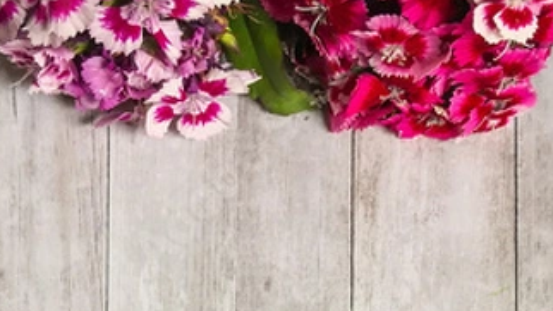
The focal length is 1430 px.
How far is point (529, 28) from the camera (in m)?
0.286
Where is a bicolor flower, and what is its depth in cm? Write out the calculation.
Position in the image: (196, 103)
Endpoints: (146, 124), (255, 78)
Size in pixels = sqrt((255 - 146)**2 + (124 - 78)**2) = 118 px
Real size ~ 2.5 cm
Distance = focal length * real size / size in pixels = 1430 * 2.5 / 118 = 30.3 cm
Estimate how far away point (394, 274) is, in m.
0.331
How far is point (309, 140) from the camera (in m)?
0.329
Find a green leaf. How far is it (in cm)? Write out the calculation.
Position in the image: (263, 62)
Endpoints: (237, 12), (292, 114)
Size in pixels = sqrt((292 - 237)**2 + (114 - 12)**2) = 116 px
Real size ~ 2.5 cm
Distance = focal length * real size / size in pixels = 1430 * 2.5 / 116 = 30.8 cm
